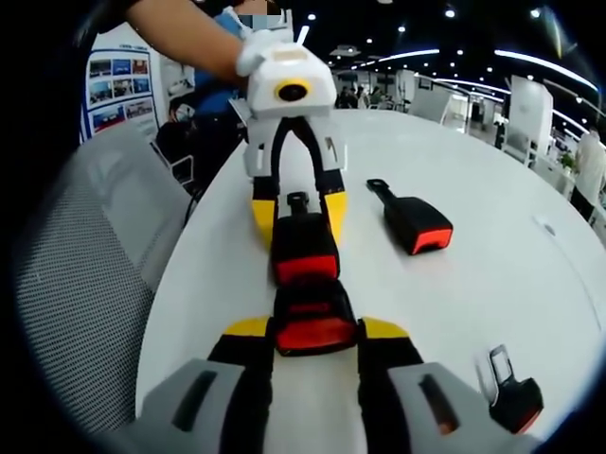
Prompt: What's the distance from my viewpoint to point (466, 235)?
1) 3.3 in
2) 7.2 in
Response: 2

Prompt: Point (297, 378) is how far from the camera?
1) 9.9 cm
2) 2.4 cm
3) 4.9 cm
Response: 1

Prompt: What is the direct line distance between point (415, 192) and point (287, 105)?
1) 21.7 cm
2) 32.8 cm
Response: 1

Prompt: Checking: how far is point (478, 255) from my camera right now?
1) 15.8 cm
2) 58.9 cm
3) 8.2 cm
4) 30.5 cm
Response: 1

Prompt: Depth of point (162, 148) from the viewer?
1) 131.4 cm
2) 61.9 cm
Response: 1

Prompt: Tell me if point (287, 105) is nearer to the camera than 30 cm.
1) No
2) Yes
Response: 2

